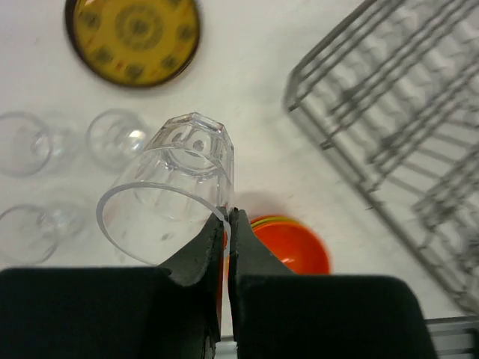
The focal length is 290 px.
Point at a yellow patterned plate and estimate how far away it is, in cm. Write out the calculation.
Location: (135, 43)
Endpoints: (72, 43), (197, 43)
Apparent span = 197 - 72 = 125 px
Actual span ≈ 14.0 cm
Distance = focal length * actual span / apparent span = 290 * 14.0 / 125 = 32.5 cm
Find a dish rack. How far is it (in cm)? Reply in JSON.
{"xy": [383, 93], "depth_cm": 38.4}
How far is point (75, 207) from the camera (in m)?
0.365
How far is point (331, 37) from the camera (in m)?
0.372
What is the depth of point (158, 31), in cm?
34.3
